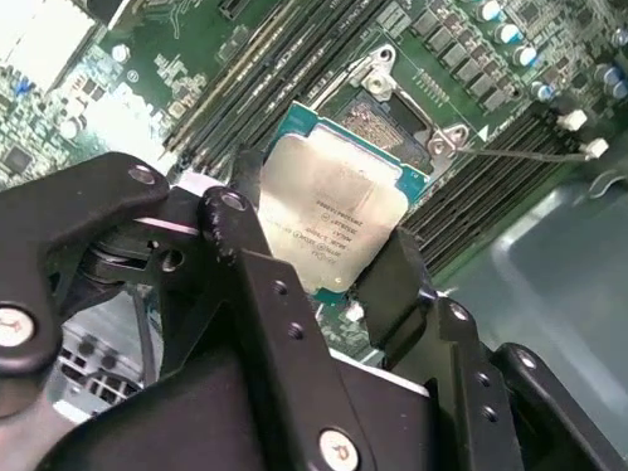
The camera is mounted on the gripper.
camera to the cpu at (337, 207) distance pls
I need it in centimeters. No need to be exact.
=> approx. 14 centimeters
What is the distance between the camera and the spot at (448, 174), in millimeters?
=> approx. 270 millimeters
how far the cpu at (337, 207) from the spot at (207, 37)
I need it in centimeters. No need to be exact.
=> approx. 13 centimeters
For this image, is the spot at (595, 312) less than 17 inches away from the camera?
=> yep
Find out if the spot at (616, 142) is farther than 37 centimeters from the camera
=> nope
